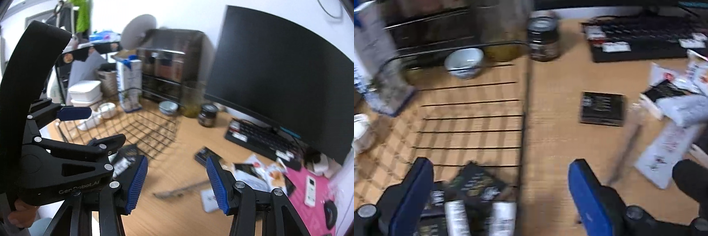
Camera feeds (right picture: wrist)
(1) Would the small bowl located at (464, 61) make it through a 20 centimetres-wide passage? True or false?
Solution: True
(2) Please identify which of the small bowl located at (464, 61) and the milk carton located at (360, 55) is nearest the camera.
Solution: milk carton
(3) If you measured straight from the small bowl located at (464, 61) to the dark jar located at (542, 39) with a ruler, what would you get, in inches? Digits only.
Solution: 5.8
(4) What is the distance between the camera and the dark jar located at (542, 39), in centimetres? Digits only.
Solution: 42.3
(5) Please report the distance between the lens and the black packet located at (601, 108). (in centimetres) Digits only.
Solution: 32.3
